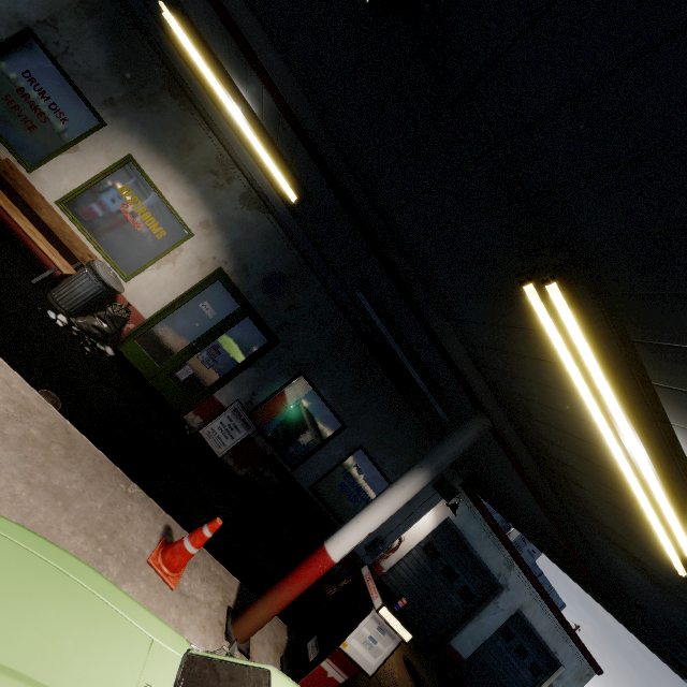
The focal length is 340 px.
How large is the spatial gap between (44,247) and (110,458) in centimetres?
391

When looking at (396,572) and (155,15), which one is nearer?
(155,15)

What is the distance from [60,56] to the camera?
19.2ft

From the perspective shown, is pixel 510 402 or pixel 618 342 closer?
pixel 618 342

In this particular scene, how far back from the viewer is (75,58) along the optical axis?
233 inches

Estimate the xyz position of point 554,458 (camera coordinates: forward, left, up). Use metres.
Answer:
(3.97, -2.44, -1.33)

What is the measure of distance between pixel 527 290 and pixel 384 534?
828 cm

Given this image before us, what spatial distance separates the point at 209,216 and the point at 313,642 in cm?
704

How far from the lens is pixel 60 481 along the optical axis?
10.8 feet

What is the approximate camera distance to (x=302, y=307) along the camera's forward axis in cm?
740

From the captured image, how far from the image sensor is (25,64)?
5812 mm

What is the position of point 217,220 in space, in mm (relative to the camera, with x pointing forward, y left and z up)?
(6781, 2490, 2426)

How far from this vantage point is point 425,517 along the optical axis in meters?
9.92

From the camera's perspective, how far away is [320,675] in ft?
13.1

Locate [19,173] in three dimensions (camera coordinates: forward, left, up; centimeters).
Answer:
(582, 548, 288)

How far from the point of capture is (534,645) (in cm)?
1186

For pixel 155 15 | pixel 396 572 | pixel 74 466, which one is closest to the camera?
pixel 74 466

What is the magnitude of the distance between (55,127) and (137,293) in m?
3.09

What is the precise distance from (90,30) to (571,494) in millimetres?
10333

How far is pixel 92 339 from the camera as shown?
610cm

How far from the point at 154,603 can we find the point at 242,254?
18.6 ft

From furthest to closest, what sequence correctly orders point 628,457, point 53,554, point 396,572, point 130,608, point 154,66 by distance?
point 396,572 → point 154,66 → point 628,457 → point 130,608 → point 53,554

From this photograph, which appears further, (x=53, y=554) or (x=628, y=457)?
(x=628, y=457)
